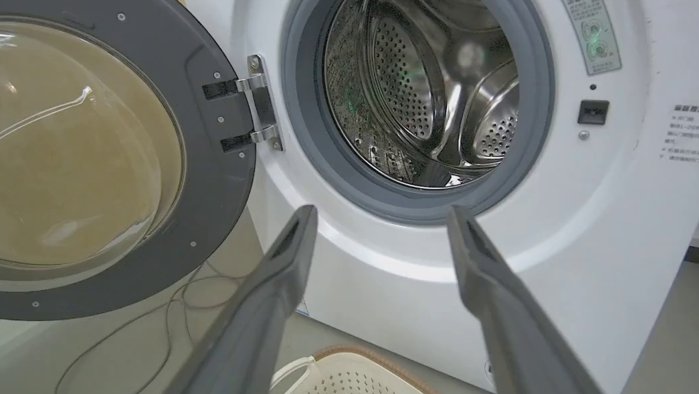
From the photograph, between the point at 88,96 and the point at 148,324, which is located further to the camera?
the point at 148,324

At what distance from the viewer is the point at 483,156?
0.727 meters

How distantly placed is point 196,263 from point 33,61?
0.316 metres

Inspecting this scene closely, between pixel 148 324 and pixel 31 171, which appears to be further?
pixel 148 324

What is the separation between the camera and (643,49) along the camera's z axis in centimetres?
23.1

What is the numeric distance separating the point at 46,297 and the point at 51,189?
0.169m

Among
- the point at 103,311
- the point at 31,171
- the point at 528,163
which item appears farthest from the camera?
the point at 103,311

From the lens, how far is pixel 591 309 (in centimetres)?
34.5

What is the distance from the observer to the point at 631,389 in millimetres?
495

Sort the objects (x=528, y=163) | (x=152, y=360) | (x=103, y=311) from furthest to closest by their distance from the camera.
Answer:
(x=152, y=360) → (x=103, y=311) → (x=528, y=163)

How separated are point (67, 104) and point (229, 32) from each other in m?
0.205

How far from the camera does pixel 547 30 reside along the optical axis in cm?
26.9

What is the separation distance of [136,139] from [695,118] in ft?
1.821

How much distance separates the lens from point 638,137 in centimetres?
25.1

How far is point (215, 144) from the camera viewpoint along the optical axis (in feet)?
1.536

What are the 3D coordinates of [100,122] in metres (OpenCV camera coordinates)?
(-0.286, -0.085, 0.394)

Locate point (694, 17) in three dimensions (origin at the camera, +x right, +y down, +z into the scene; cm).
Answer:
(24.0, -12.5, 20.0)

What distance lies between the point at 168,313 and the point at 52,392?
0.830 ft

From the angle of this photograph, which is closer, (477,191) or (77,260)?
(477,191)

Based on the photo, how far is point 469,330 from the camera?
46.7 cm

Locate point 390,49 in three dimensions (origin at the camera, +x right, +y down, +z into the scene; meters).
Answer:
(0.095, -0.336, 0.744)

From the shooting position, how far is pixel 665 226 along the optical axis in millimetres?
268

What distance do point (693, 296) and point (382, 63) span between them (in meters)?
0.848
